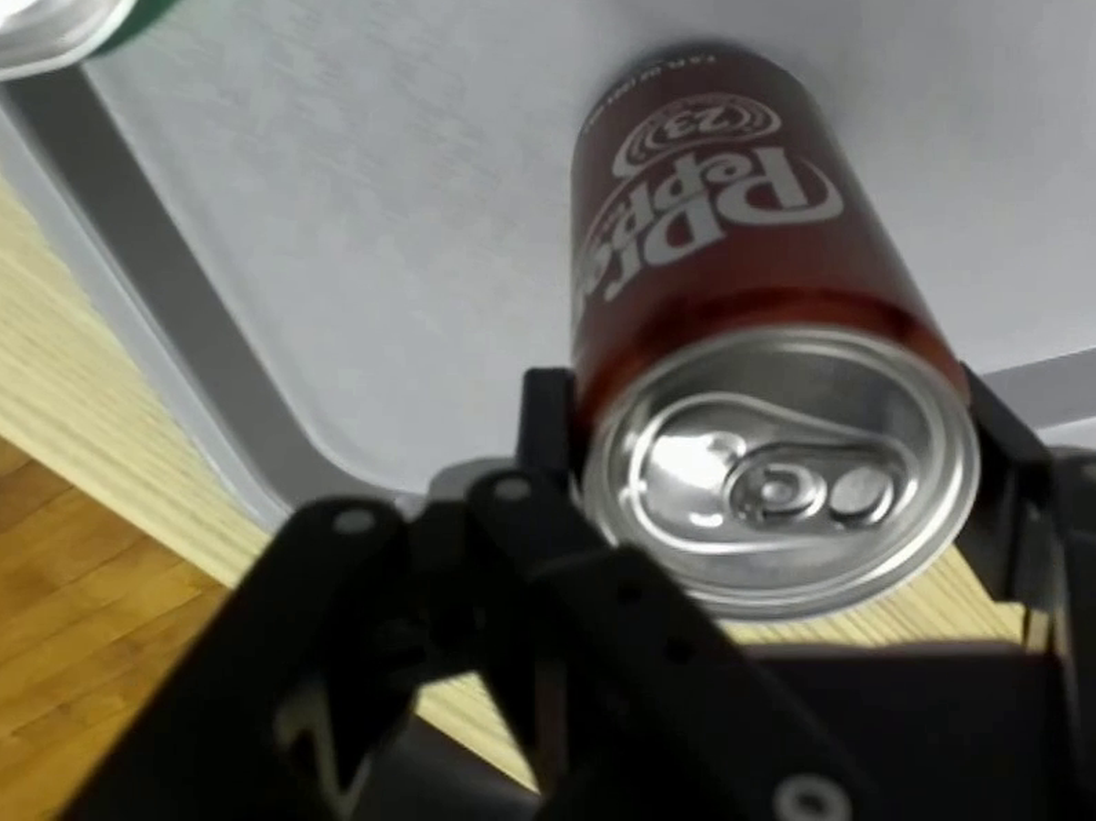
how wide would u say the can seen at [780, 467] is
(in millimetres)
51
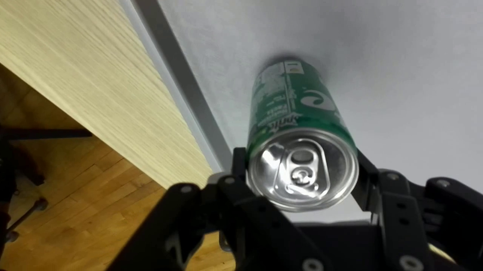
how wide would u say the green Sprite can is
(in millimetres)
51
